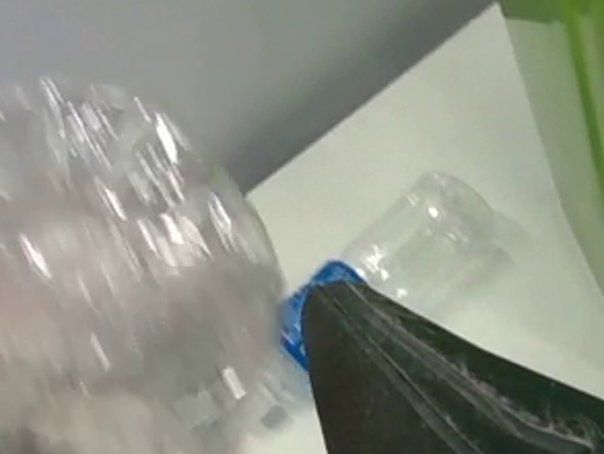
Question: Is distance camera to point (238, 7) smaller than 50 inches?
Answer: Yep

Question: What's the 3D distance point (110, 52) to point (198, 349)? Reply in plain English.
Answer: About 23.9 inches, straight-line.

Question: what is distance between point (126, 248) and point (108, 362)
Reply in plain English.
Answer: I get 0.6 inches.

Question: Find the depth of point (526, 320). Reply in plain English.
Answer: Its depth is about 25.1 inches.

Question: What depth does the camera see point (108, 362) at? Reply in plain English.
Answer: Point (108, 362) sits about 4.5 inches away.

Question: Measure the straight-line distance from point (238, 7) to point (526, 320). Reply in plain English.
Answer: It's about 12.8 inches.

